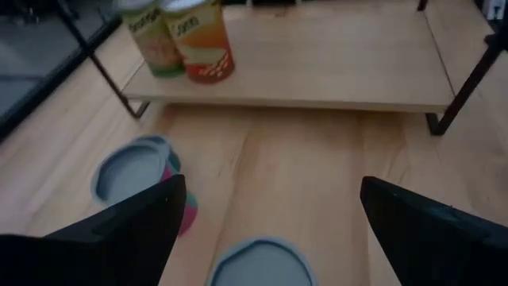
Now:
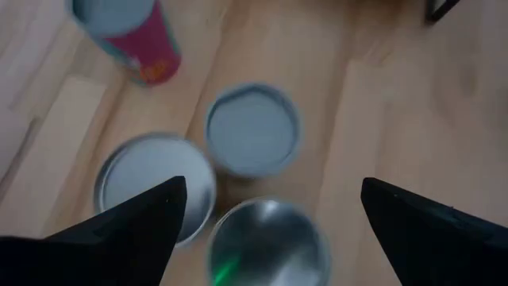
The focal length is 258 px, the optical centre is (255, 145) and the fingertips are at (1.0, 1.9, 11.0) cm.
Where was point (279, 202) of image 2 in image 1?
out of view
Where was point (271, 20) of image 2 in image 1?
[279, 161]
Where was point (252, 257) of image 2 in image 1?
out of view
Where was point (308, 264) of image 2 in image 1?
out of view
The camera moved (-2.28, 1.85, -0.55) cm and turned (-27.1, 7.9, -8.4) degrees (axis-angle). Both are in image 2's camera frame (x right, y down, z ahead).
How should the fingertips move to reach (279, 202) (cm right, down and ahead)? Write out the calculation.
In image 1: out of view, so can't triangulate
Depth ≈ 14.7 cm
Right of the camera = (x - centre x) * depth / focal length = (279 - 255) * 14.7 / 258 = 1.4 cm
Down from the camera = (y - centre y) * depth / focal length = (202 - 145) * 14.7 / 258 = 3.2 cm
From the fingertips = (right, down, depth) - fingertips = (1.4, 3.2, 14.7) - (1.0, 1.9, 11.0) = (0.4, 1.3, 3.7) cm
Between the fingers? no
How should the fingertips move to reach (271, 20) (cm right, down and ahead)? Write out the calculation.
In image 1: (279, 161)
Lens distortion: small
Without the rotation = (279, 161) rotated by (27.1, -7.9, 8.4) degrees = (250, 34)
Shift in x = 250 - 271 = -21 px
Pixels from centre = 250 - 255 = -5 px
Depth = (focal length * move right - pixels from centre * move ahead) / shift = (258 * (-2.28) - (-5) * (-0.55)) / (-21) = (-588.24 - 2.75) / (-21) = -590.99 / (-21) = 28.1 cm
Right of the camera = (x - centre x) * depth / focal length = (271 - 255) * 28.1 / 258 = 1.7 cm
Down from the camera = (y - centre y) * depth / focal length = (20 - 145) * 28.1 / 258 = -13.6 cm
From the fingertips = (right, down, depth) - fingertips = (1.7, -13.6, 28.1) - (1.0, 1.9, 11.0) = (0.7, -15.5, 17.1) cm
Between the fingers? no
